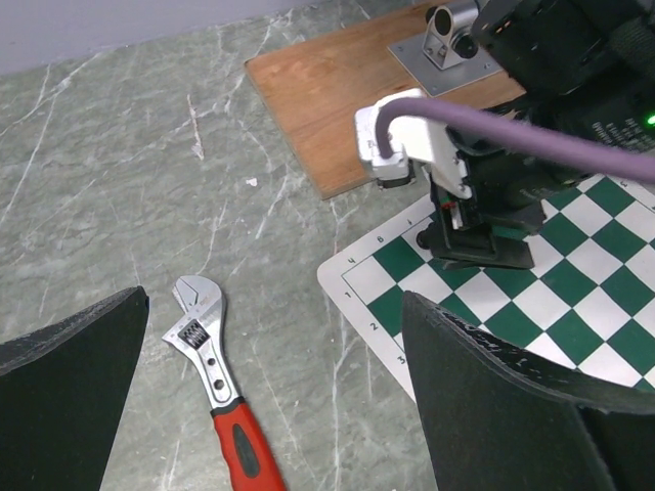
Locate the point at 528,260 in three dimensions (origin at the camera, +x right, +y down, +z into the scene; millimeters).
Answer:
(152, 11, 349)

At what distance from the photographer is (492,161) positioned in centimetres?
29.7

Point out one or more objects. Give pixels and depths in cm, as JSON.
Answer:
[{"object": "red-handled wrench", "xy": [210, 358], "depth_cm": 37.2}]

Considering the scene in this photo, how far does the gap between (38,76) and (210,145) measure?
0.864ft

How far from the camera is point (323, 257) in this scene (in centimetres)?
43.1

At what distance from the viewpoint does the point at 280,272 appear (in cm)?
42.2

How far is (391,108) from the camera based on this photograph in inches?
9.88

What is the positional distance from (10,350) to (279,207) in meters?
0.38

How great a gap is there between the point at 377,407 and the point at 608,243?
0.914 feet

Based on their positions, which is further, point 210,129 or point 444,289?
point 210,129

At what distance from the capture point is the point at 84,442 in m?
0.10

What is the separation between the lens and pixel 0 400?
0.230 ft

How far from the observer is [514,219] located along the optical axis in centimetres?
31.3

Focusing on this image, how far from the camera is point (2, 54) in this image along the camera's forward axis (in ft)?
1.70

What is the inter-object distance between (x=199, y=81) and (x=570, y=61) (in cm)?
43.0

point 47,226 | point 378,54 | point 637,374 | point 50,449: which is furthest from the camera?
point 378,54

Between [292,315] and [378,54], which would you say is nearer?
[292,315]

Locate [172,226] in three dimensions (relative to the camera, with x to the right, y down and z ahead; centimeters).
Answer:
(-15.9, -1.9, 44.1)
